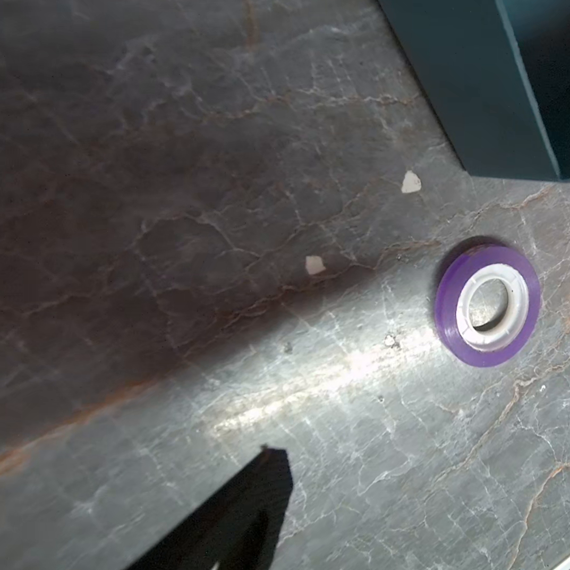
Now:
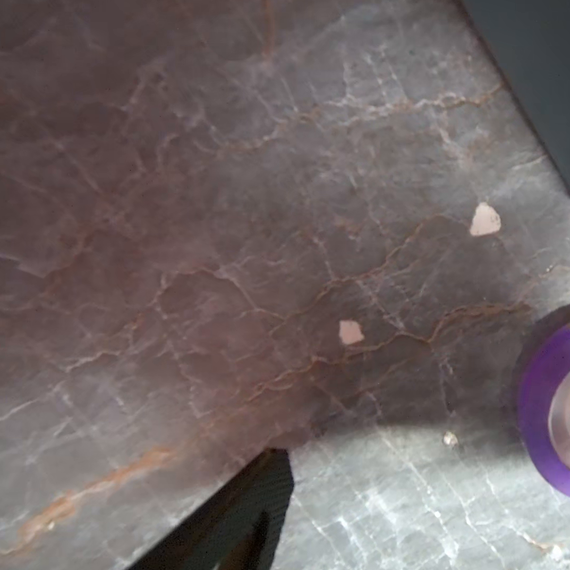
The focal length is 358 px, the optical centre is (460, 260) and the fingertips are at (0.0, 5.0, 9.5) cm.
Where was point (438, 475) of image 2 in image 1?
[380, 370]
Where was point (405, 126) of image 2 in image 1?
[356, 114]
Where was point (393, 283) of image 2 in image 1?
[348, 226]
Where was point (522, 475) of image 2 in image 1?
[438, 361]
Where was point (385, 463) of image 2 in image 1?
[341, 367]
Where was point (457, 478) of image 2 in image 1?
[394, 370]
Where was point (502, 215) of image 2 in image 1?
[421, 180]
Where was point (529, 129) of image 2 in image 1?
[437, 123]
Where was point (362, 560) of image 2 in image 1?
[322, 450]
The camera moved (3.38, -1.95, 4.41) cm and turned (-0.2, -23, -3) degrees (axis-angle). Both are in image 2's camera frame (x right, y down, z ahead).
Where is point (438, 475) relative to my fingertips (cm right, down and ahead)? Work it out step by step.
Same point in image 1: (380, 370)
Lens distortion: small
With the camera's turn undone = (380, 370) rotated by (0.2, 23, 3) degrees = (520, 367)
Parallax in y = 367 − 475 = -108 px
Pixels from centre = 367 − 260 = 107 px
Depth = (focal length × move down − pixels from centre × move ahead) ÷ parallax = (358 × (-1.95) − 107 × 4.41) ÷ (-108) = (-698.1 − 471.87) ÷ (-108) = -1169.97 ÷ (-108) = 10.8 cm
Right of the camera ≈ -0.7 cm
Down from the camera ≈ 6.1 cm
Offset = (right, down, depth) − fingertips = (-0.7, 6.1, 10.8) − (0.0, 5.0, 9.5) = (-0.7, 1.1, 1.3) cm
Would the fingertips close on that exact spot? maybe
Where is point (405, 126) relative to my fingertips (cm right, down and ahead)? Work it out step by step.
Same point in image 1: (356, 114)
Lens distortion: small
With the camera's turn undone = (356, 114) rotated by (0.2, 23, 3) degrees = (510, 115)
Parallax in x = 510 − 405 = 105 px
Pixels from centre = 510 − 460 = 50 px
Depth = (focal length × move right − pixels from centre × move ahead) ÷ parallax = (358 × 3.38 − 50 × 4.41) ÷ 105 = (1210.04 − 220.5) ÷ 105 = 989.54 ÷ 105 = 9.4 cm
Right of the camera ≈ -1.4 cm
Down from the camera ≈ -3.3 cm
Offset = (right, down, depth) − fingertips = (-1.4, -3.3, 9.4) − (0.0, 5.0, 9.5) = (-1.4, -8.3, -0.1) cm
Would the fingertips close on that exact spot? no
